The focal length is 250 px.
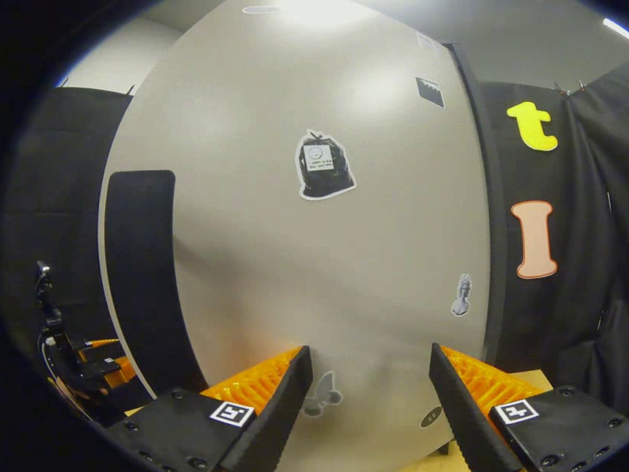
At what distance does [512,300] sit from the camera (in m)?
0.560

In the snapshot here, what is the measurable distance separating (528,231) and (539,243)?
0.061 metres

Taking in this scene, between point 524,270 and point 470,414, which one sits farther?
point 524,270

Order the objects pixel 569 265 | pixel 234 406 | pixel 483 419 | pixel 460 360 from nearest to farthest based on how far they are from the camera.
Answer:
pixel 483 419 < pixel 234 406 < pixel 460 360 < pixel 569 265

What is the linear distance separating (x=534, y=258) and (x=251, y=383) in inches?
32.61

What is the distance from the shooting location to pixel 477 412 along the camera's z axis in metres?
0.052

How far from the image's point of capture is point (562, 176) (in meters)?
0.476

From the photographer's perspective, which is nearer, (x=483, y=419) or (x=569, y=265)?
(x=483, y=419)

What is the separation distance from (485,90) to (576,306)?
959mm

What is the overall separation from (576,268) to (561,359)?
15.22 inches

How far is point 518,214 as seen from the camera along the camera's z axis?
1.842 feet

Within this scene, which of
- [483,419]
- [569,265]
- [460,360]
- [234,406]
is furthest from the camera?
[569,265]

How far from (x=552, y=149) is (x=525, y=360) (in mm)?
868

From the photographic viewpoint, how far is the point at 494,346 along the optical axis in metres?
0.194

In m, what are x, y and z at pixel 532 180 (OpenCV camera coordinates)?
(0.679, -0.220, 0.537)

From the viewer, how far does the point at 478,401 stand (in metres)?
0.061

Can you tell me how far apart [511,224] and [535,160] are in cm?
28.3

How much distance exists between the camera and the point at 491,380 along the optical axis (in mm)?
73

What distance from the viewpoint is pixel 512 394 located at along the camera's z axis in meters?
0.056

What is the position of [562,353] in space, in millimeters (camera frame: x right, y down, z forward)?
(821, 468, 413)

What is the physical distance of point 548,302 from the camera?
48.9 centimetres

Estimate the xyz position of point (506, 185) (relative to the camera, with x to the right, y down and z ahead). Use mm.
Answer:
(586, -194, 581)

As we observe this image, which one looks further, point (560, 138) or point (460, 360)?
point (560, 138)
